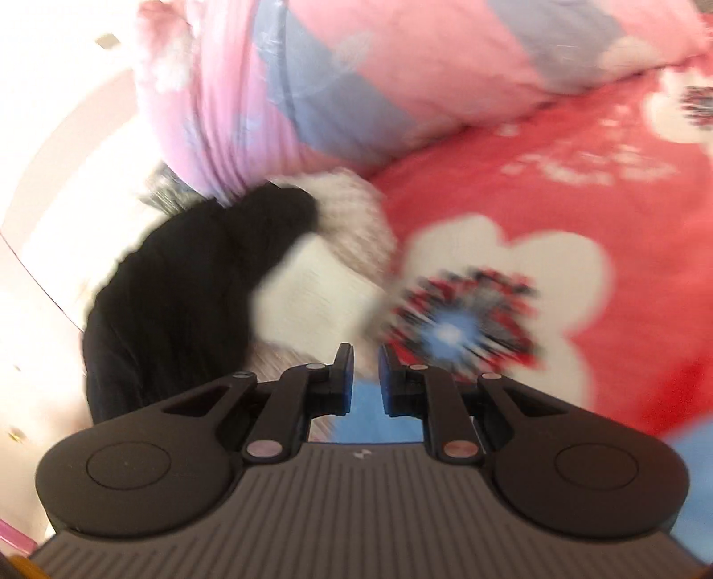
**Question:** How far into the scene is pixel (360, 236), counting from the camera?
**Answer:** Approximately 290 millimeters

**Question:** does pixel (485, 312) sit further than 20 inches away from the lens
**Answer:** No

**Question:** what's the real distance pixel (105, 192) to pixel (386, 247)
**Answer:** Approximately 732 millimeters

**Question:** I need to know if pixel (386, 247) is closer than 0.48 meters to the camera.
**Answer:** Yes

